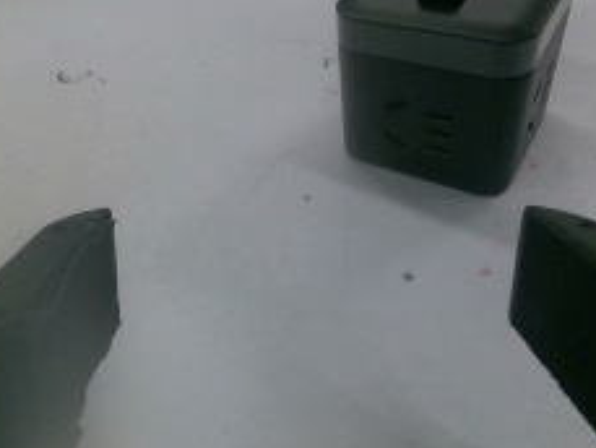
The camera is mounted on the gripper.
### distance from camera to the cube near (x=454, y=61) in cm?
approximately 15.8 cm

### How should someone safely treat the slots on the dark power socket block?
Keep metal and liquids away.

### From the cube near (x=454, y=61), how far is the spot at pixel (x=576, y=227) in cm?
approximately 8.3 cm

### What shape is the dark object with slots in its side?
It is roughly a cube with rounded edges.

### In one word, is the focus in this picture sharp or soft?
Soft

